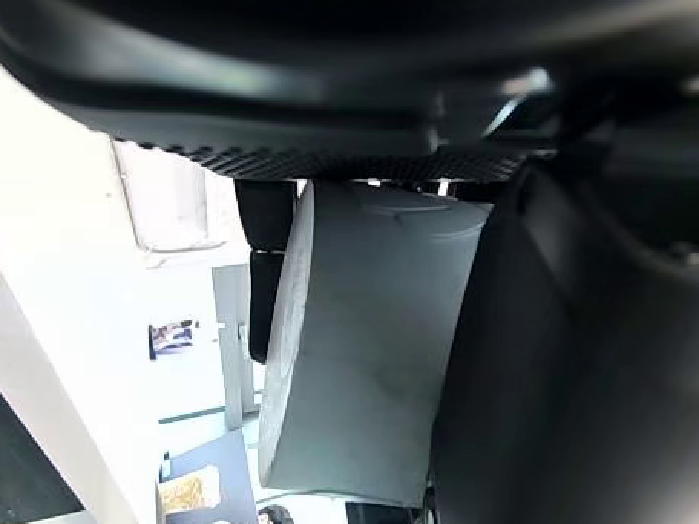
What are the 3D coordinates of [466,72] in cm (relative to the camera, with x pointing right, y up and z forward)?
(1.2, 2.0, 4.9)

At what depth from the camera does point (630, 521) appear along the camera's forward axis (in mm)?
45

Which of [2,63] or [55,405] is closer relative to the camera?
[2,63]

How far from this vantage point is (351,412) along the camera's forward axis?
0.08m

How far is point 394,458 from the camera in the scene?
78mm

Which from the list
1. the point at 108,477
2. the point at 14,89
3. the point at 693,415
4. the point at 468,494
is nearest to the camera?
the point at 693,415

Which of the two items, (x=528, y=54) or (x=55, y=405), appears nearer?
(x=528, y=54)

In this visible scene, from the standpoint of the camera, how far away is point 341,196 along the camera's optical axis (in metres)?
0.09

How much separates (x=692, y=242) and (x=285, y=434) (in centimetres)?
6.5

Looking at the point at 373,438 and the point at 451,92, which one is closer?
the point at 451,92

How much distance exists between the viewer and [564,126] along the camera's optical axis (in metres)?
0.05

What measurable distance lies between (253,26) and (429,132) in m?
0.02

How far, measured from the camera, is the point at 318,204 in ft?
0.28

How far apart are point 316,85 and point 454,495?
0.06m

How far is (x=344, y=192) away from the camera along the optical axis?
88mm

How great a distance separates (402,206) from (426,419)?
0.04 meters

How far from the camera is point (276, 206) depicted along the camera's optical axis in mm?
126

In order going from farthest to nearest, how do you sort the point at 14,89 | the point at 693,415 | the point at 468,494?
the point at 14,89 > the point at 468,494 > the point at 693,415

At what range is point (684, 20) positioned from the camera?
0.139 feet

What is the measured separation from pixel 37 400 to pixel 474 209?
1.212 feet

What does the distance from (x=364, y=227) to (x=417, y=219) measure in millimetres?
10

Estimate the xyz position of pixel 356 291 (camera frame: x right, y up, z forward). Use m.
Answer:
(0.001, -0.005, 0.078)

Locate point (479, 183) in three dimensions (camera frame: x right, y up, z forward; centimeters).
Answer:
(2.6, 1.6, 9.2)
